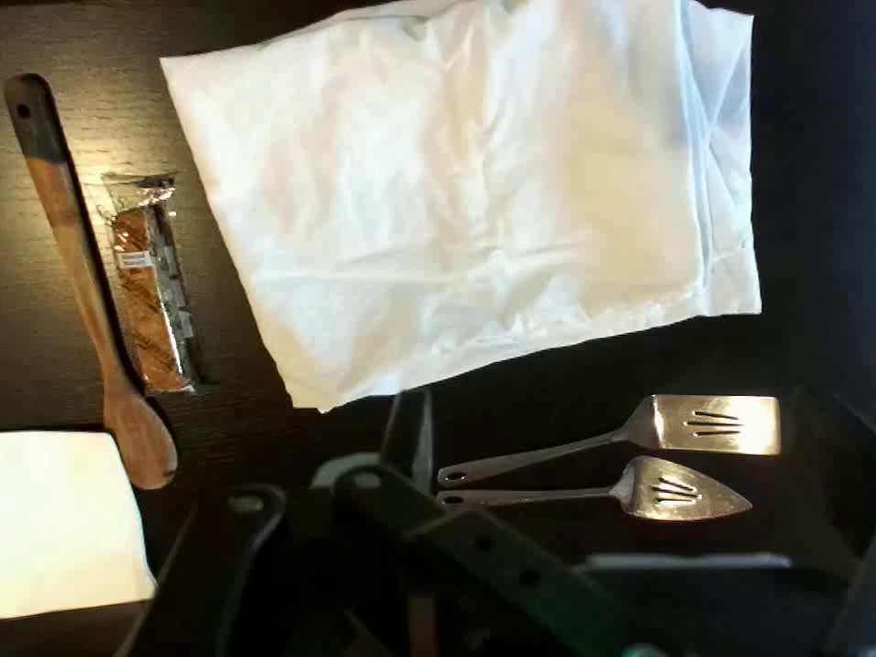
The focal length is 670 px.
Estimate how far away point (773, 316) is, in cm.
54.6
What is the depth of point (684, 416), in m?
0.57
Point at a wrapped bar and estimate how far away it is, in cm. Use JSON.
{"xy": [147, 291], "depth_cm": 45.9}
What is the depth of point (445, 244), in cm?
48.8
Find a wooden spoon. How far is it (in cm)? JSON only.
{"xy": [85, 265], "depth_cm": 45.9}
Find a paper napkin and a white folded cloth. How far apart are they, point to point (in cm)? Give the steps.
Paper napkin: at (18, 524), depth ≈ 52.1 cm
White folded cloth: at (484, 192), depth ≈ 47.9 cm
Difference in the image plane ≈ 44.0 cm
Depth difference = 52.1 − 47.9 = 4.2 cm
Total distance = √(difference in the image plane² + depth difference²) = √(44.0² + 4.2²) = 44.2 cm
